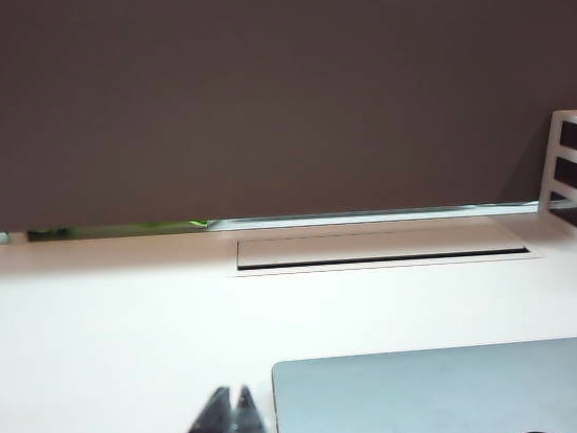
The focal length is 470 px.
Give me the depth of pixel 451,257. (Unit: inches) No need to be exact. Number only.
24
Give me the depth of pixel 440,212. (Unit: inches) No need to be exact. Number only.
30
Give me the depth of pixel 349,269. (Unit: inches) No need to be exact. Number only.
23
